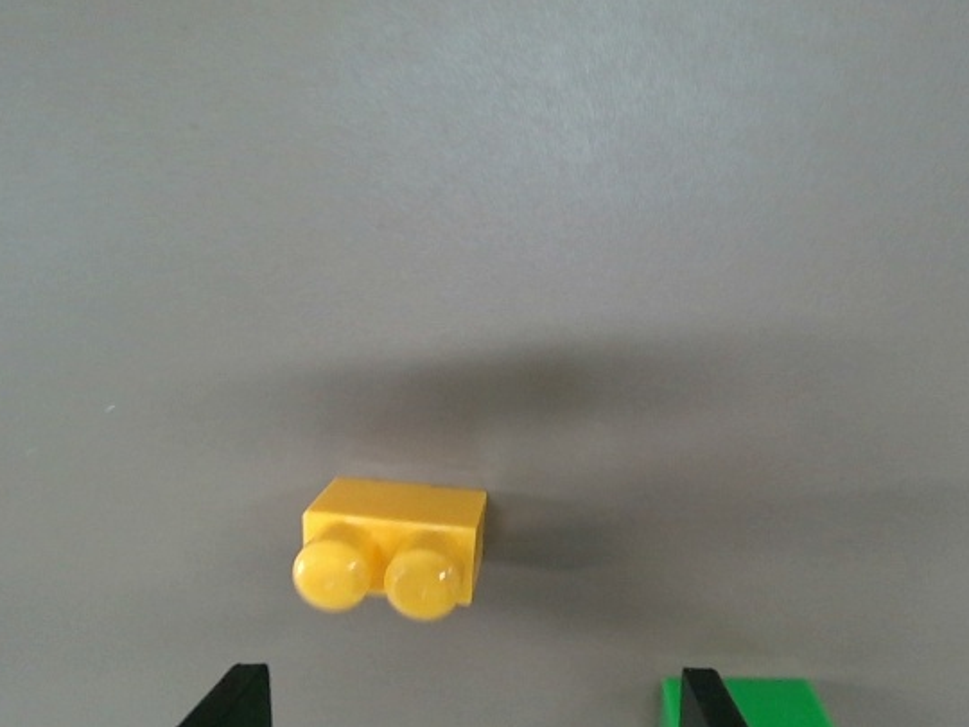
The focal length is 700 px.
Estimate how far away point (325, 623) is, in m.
0.299
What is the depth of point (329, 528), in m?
0.241
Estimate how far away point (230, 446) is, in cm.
27.8
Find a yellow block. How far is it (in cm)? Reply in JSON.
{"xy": [395, 539], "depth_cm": 24.3}
